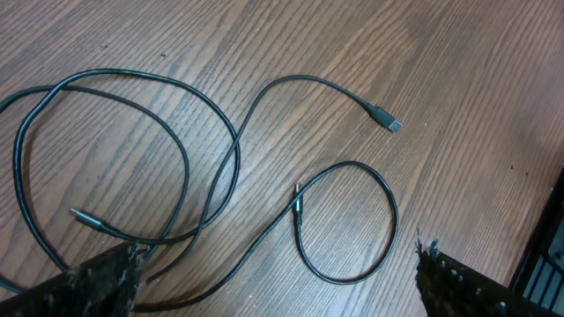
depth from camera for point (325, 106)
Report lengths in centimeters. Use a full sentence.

Point (325, 106) appears at a camera distance of 32.0 cm.

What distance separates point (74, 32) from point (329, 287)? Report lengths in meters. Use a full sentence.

As the crow flies, point (74, 32) to point (329, 287) is 0.350 m.

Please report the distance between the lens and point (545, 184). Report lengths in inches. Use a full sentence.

Point (545, 184) has a depth from the camera of 16.1 in.

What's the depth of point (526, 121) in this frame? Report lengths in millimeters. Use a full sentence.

Relative to the camera, point (526, 121) sits at a depth of 409 mm.

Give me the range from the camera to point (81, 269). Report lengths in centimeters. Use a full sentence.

The range from the camera to point (81, 269) is 7.2 cm.

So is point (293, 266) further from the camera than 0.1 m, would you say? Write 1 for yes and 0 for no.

1

